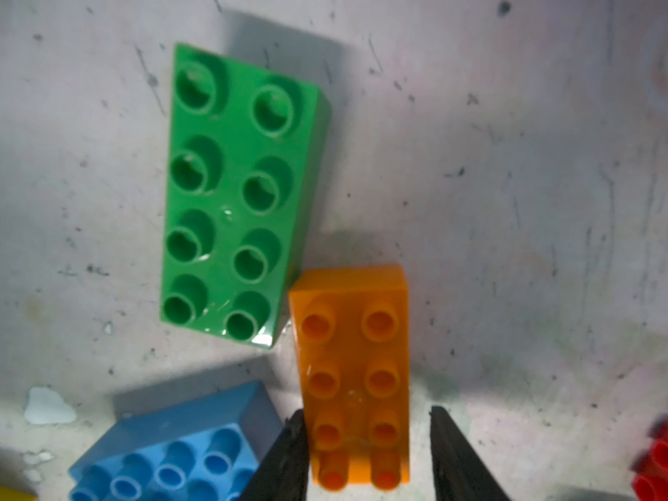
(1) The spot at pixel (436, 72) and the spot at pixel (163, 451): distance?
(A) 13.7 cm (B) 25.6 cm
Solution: (A)
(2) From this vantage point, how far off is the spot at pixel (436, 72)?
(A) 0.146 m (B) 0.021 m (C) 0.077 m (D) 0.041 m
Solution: (C)
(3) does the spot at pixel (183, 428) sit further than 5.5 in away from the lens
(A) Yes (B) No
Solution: (B)
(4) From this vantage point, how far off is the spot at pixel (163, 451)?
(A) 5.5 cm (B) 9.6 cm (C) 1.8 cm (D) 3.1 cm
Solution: (B)
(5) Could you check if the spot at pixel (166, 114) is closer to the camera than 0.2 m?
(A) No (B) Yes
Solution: (B)
